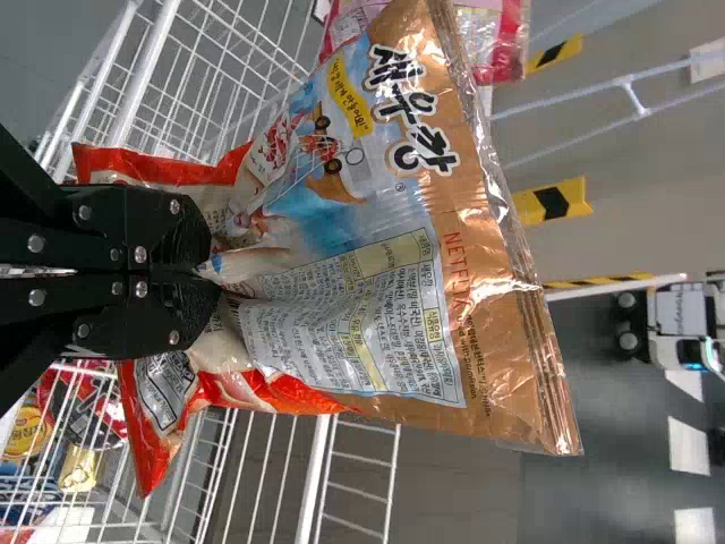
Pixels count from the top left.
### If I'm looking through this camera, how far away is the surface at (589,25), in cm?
161.2

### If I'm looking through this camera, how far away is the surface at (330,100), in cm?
14.3

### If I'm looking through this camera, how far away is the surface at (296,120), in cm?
15.0

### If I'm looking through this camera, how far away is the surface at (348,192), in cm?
13.0

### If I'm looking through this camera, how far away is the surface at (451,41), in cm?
14.0

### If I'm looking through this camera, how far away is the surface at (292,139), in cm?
14.9

